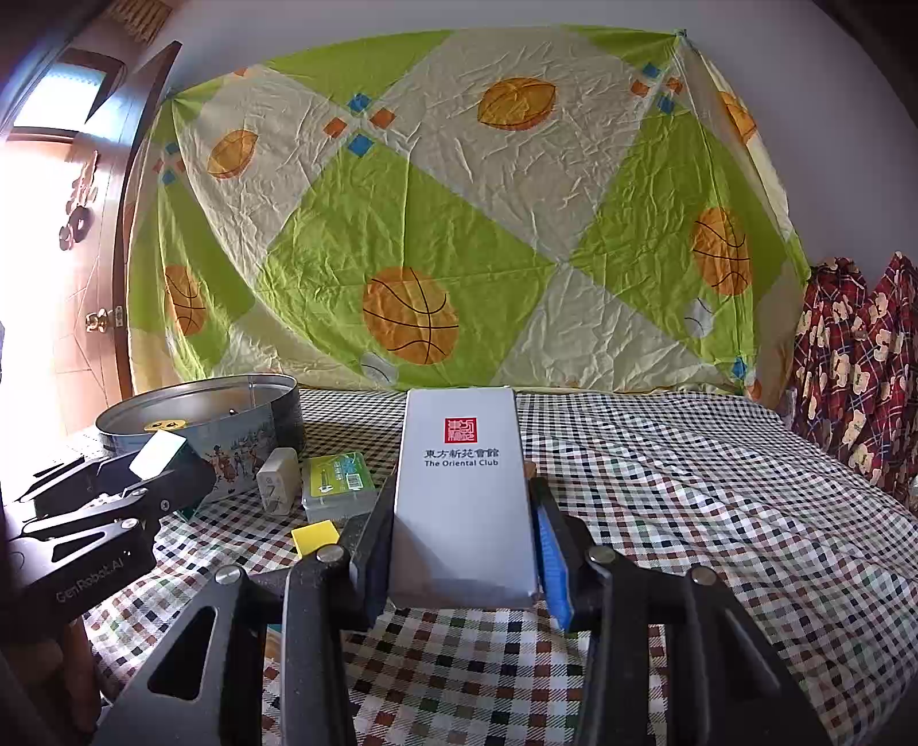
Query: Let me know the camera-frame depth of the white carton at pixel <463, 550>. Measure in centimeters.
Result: 9 centimeters.
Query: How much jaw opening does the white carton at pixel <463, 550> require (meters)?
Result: 0.04 meters.
